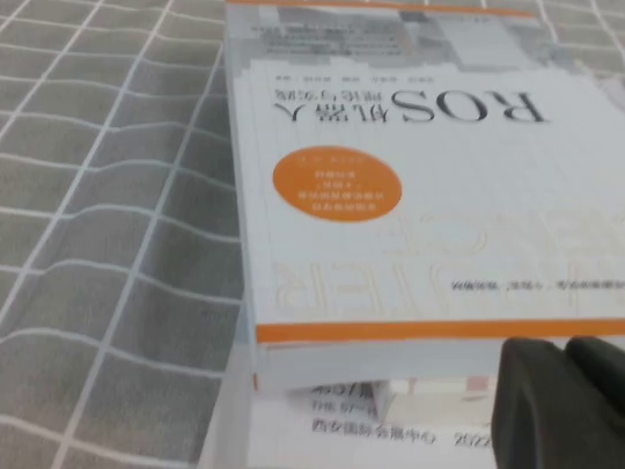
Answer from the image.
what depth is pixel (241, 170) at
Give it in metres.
0.281 m
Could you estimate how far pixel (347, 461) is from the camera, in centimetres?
23.7 cm
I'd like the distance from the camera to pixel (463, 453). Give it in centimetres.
24.3 cm
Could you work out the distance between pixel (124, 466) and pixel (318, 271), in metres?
0.093 m
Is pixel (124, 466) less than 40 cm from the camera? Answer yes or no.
yes
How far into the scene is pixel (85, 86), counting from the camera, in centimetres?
43.0 cm
